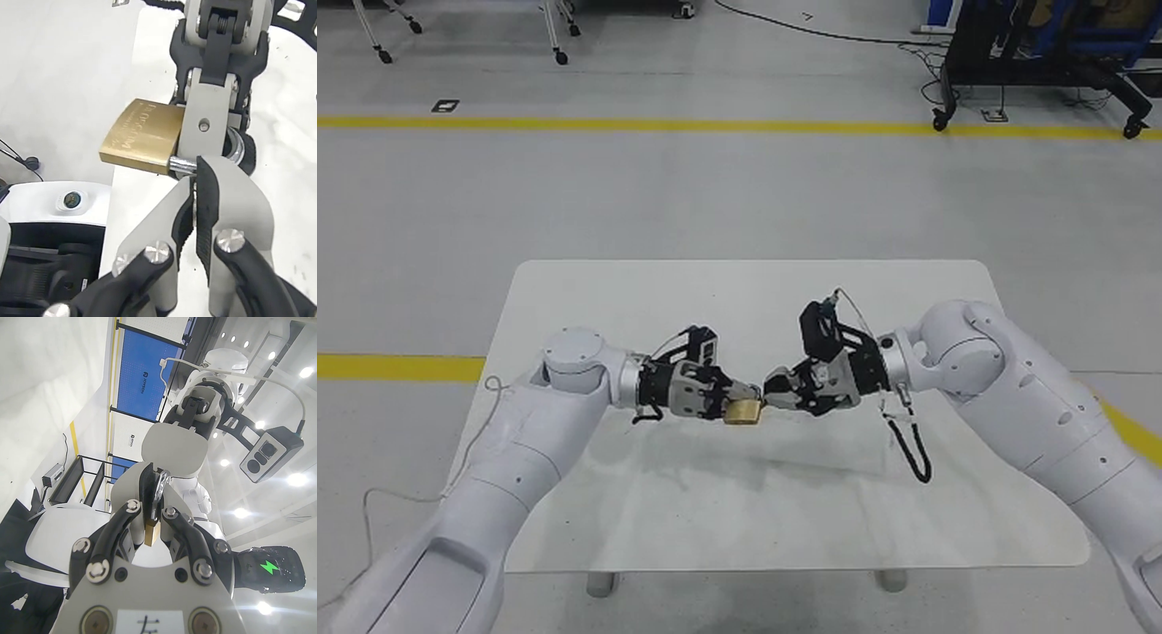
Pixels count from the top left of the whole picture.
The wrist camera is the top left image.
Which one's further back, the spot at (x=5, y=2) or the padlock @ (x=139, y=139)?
spot at (x=5, y=2)

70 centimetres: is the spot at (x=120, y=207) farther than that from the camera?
no

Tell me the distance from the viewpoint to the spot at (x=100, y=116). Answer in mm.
1546

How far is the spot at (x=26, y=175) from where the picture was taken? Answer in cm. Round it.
149

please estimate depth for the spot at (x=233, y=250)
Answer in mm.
78

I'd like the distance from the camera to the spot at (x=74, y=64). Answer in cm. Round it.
183

